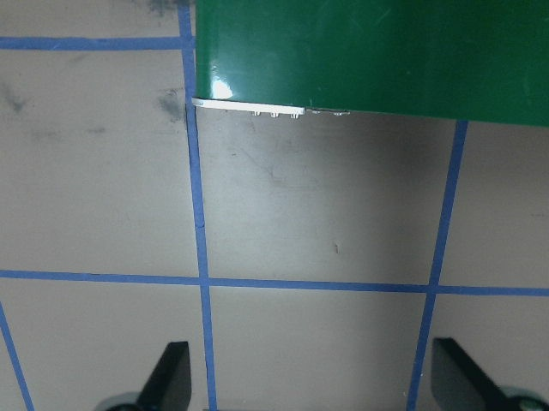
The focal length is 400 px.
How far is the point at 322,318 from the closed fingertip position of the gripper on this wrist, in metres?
0.29

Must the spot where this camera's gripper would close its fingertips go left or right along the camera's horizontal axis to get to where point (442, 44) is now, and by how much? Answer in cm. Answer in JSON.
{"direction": "right", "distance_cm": 9.9}

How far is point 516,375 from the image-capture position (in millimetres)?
454

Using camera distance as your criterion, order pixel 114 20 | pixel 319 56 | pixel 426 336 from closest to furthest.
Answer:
pixel 319 56 < pixel 114 20 < pixel 426 336

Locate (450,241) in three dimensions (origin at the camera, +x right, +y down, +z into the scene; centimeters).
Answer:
(17.2, 3.6, 39.5)

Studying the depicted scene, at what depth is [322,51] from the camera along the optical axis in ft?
0.89

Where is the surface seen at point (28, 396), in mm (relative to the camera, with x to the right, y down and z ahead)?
(-321, 248, 507)

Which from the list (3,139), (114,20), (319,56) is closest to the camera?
(319,56)

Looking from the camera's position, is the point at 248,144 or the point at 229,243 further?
the point at 229,243

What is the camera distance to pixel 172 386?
12.3 centimetres

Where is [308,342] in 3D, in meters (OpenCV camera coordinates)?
(0.034, 0.157, 0.451)

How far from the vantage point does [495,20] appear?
261mm

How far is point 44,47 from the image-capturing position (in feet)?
1.13

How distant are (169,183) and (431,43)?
0.845ft

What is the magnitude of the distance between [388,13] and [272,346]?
0.36 meters

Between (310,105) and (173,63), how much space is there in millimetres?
141

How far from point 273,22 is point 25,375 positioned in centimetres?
51.2

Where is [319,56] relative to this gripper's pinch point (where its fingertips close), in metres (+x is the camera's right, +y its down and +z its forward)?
(0.017, -0.161, 0.112)

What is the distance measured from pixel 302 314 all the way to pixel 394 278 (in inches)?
4.20

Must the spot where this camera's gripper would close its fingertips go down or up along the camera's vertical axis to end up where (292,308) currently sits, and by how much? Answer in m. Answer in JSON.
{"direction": "down", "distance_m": 0.056}

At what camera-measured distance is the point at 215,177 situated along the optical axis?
1.256 feet

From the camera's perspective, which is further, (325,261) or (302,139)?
(325,261)

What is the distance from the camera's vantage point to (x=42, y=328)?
1.519 ft

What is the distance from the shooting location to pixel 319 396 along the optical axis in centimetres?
48.1

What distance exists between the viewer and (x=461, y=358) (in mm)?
127

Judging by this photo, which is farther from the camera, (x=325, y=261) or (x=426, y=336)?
(x=426, y=336)

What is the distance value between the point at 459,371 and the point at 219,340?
0.37 m
